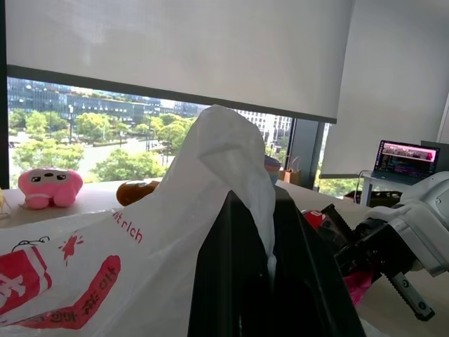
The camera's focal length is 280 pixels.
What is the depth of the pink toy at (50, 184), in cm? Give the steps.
Physical size ≈ 6.5 cm
Opposite edges: (50, 168), (50, 203)
Size in pixels = 203 − 168 = 35 px
Depth = focal length × physical size ÷ size in pixels = 280 × 6.5 ÷ 35 = 52.0 cm
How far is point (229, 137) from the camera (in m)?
0.101
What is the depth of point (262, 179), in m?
0.078
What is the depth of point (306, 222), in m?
0.068
